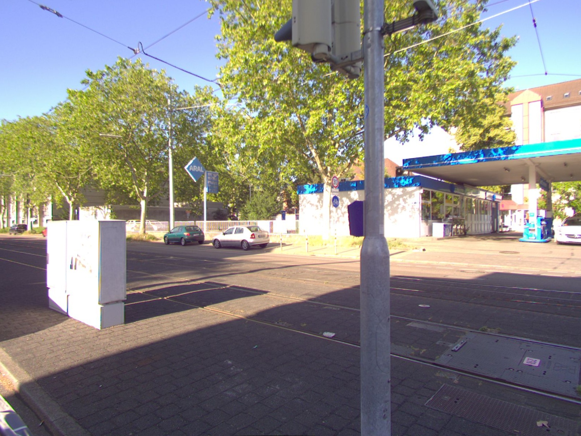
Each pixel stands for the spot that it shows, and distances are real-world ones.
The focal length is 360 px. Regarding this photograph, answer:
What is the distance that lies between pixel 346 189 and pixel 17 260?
19.6m

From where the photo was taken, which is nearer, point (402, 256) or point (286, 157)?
point (402, 256)

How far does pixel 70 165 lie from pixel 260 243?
87.5 ft

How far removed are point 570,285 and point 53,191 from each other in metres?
52.5

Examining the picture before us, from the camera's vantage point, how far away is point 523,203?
5082 cm

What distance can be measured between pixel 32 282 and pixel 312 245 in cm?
1503

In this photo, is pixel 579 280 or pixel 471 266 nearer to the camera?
pixel 579 280

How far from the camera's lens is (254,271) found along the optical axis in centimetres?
1019

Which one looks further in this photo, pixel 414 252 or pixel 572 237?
pixel 572 237

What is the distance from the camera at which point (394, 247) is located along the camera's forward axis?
1861 cm

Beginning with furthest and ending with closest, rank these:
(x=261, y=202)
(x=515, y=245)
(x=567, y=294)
1. (x=261, y=202)
2. (x=515, y=245)
3. (x=567, y=294)

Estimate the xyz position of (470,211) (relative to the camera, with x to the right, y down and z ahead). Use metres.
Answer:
(16.08, -0.59, 32.95)

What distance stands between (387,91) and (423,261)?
1391cm

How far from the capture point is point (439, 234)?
940 inches

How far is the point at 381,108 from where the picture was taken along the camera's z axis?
6.23 feet

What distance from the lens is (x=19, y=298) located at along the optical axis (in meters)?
6.60

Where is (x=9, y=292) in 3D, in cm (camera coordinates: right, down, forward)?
(-577, 149, 725)

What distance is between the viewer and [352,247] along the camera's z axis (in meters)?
19.8

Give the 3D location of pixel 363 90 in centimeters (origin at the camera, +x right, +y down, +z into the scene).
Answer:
(37, -63, 186)

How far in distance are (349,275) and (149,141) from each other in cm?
2702

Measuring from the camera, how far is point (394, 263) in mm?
14244

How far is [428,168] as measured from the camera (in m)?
22.7

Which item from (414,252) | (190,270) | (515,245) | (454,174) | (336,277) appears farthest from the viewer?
(454,174)
